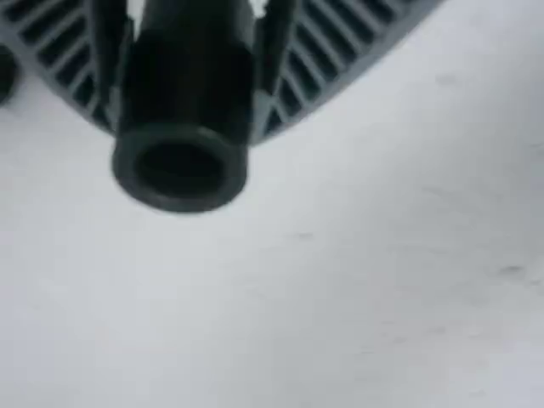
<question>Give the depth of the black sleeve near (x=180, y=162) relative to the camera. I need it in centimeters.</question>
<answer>About 8.6 cm</answer>
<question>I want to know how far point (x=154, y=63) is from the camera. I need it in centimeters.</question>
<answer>About 7.8 cm</answer>
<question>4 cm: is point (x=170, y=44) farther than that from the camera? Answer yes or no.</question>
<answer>Yes</answer>
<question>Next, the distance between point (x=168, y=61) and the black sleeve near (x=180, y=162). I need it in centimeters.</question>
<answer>About 2.1 cm</answer>
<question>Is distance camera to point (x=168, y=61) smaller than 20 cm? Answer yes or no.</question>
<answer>Yes</answer>
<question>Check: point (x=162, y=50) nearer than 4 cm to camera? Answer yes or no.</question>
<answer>No</answer>
